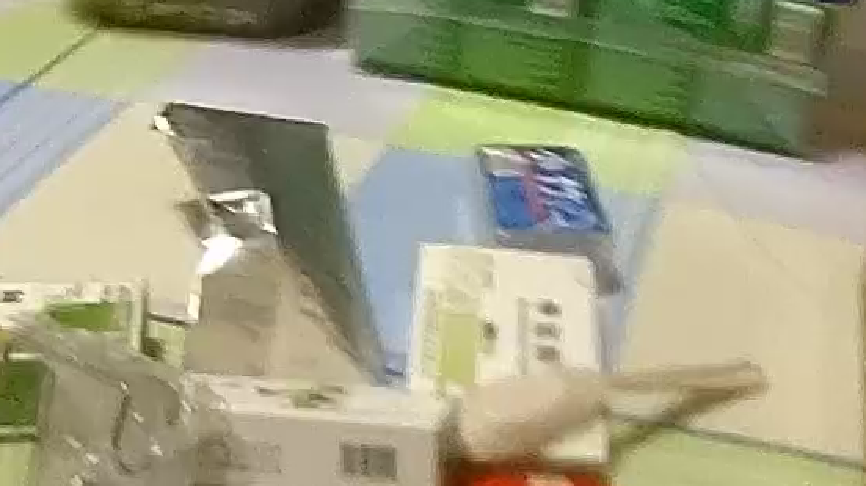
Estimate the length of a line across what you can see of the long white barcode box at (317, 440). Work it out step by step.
Real size ≈ 7.2 cm
Endpoints: (212, 432), (441, 451)
Size in pixels = √((441 - 212)² + (451 - 432)²) = 230 px
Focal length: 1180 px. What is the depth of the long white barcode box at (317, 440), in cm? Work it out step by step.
Distance from the camera = focal length · real size / size in pixels = 1180 · 7.2 / 230 = 36.9 cm
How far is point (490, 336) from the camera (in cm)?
44.5
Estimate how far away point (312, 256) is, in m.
0.441
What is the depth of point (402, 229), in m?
0.543
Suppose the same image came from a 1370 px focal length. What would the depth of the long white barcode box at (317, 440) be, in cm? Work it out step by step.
Distance from the camera = focal length · real size / size in pixels = 1370 · 7.2 / 230 = 42.9 cm
